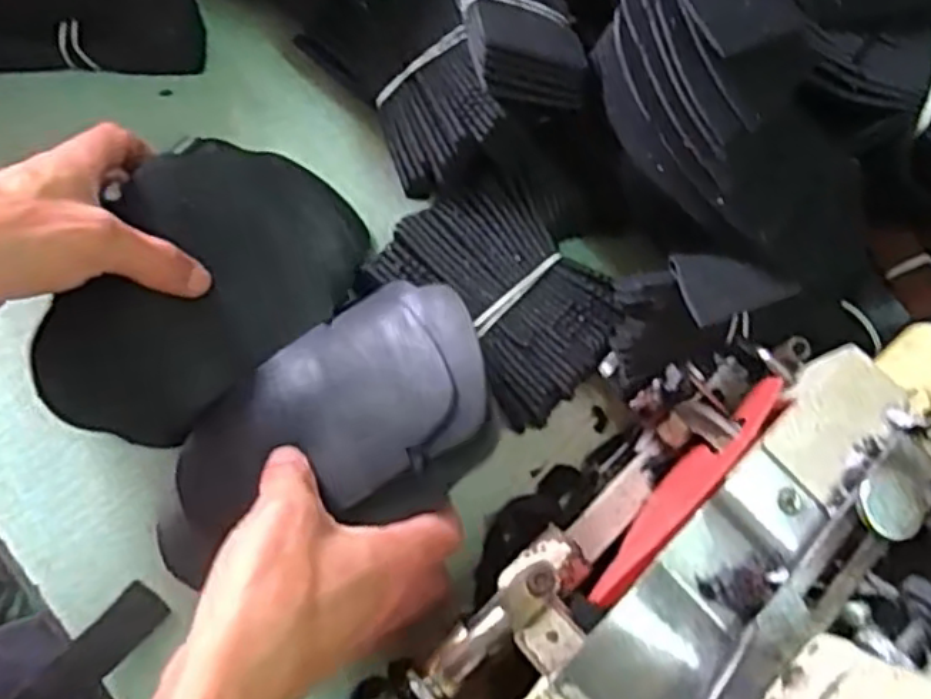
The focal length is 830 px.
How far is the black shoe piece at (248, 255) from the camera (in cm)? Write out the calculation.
Edges: (289, 158), (123, 442)
Real span ≈ 16.4 cm
Span in the image = √((289 - 123)² + (442 - 158)²) = 329 px
Depth = focal length · real span / span in the image = 830 · 16.4 / 329 = 41.4 cm
